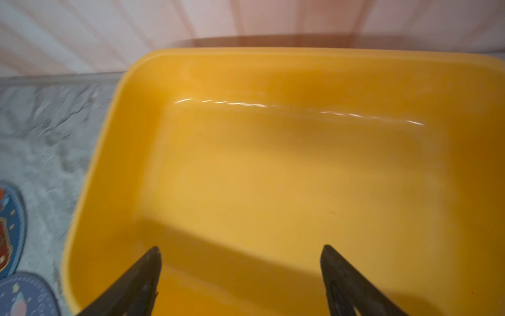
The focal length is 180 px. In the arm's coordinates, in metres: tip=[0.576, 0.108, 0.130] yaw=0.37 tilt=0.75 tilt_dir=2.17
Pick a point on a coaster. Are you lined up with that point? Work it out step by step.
Coaster: pixel (34, 296)
Where the gripper would land if lowered straight down: (265, 231)
Offset right in the image ≈ -0.333 m
Offset up in the image ≈ -0.095 m
Image right, in the arm's axes = (cos(yaw), sin(yaw)) = (cos(0.37), sin(0.37)) = (0.932, 0.362)
Image up, in the arm's axes = (-sin(yaw), cos(yaw)) = (-0.362, 0.932)
Move = offset right · image right + offset up · image up = -0.333 · (0.932, 0.362) + (-0.095) · (-0.362, 0.932) = (-0.276, -0.209) m
Goal = tip + move = (0.576, 0.108) + (-0.276, -0.209) = (0.300, -0.101) m
Length of the move = √((-0.276)² + (-0.209)²) = 0.346 m
Lined up (within 0.02 m)? 0.346 ≥ 0.02, so no
